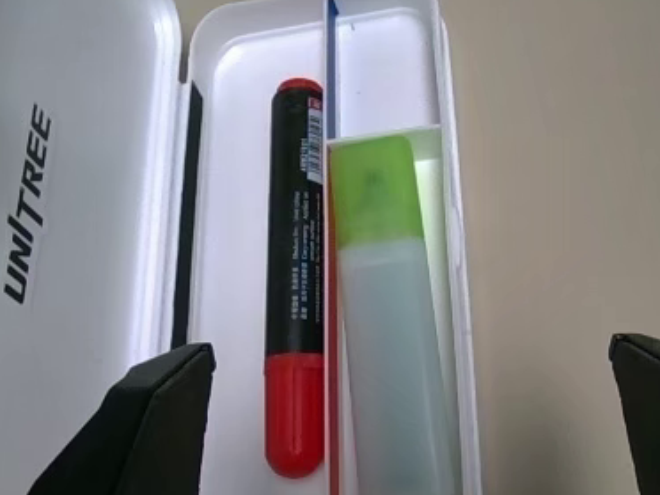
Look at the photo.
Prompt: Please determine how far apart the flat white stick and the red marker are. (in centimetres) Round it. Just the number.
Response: 4

